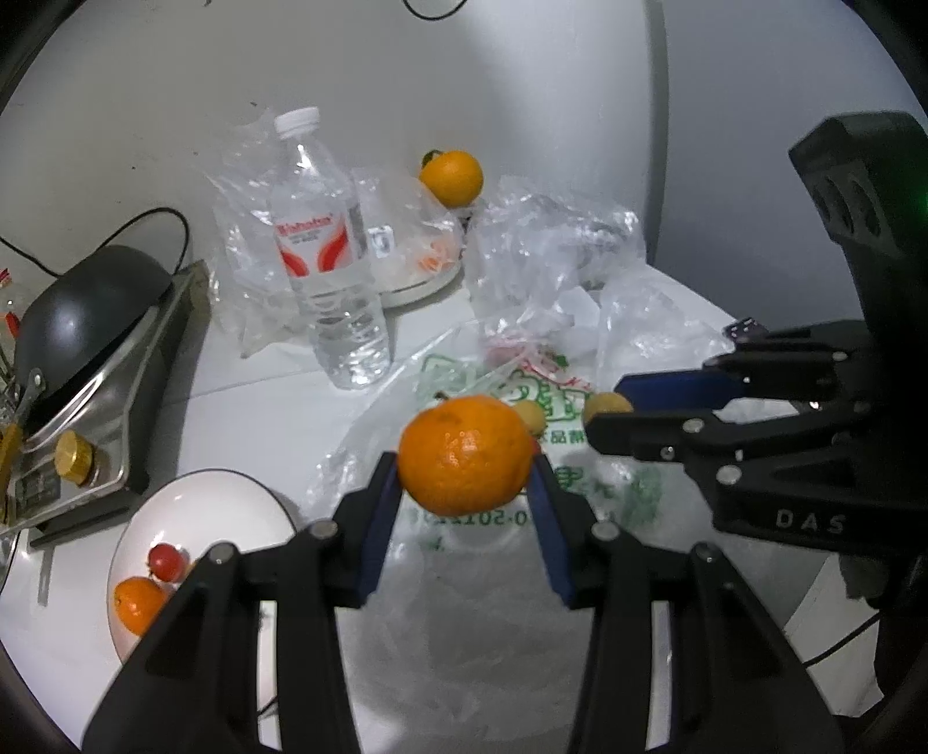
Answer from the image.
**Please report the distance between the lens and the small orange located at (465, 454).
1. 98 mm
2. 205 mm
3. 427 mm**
1.

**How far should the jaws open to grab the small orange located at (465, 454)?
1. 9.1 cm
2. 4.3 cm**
2.

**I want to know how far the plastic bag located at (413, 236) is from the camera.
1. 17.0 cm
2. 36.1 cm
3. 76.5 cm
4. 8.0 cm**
2.

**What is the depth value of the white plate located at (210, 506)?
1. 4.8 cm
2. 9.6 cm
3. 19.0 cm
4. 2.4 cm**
3.

